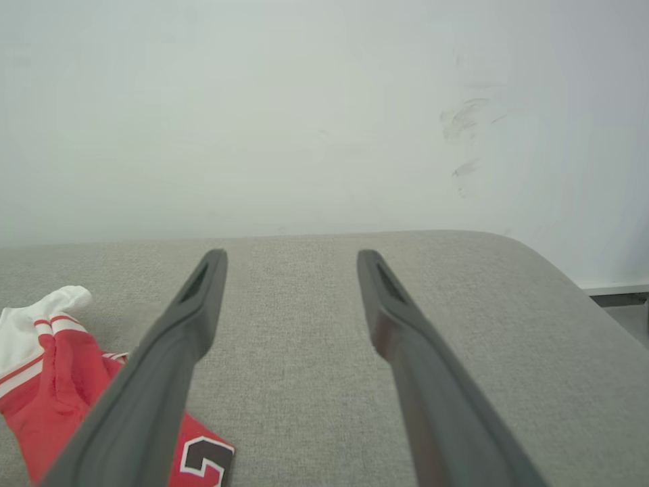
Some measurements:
Question: In this image, which is closer: the point at (263, 231) or the garment near (46, 379)? Answer in a sentence.
Answer: From the camera's viewpoint, the closer of the point at (263, 231) and the garment near (46, 379) is the garment near (46, 379).

Question: How far is the point at (178, 345) from the garment near (46, 379)? A rough figure will do. Answer in a sentence.
Answer: The distance of the point at (178, 345) from the garment near (46, 379) is about 7 in.

Question: camera to the point at (178, 345) distance pls
A rough figure will do. Answer in a sentence.
Answer: The point at (178, 345) is at a depth of 3 in.

Question: I want the one farther from the camera, the point at (543, 404) or the point at (10, 256). Answer in a sentence.
Answer: In this photo, of the point at (543, 404) and the point at (10, 256), the more distant one is the point at (10, 256).

Question: Give me the range from the camera to the point at (238, 159). A rough figure will do. Answer in a sentence.
Answer: The depth of the point at (238, 159) is 23 in.

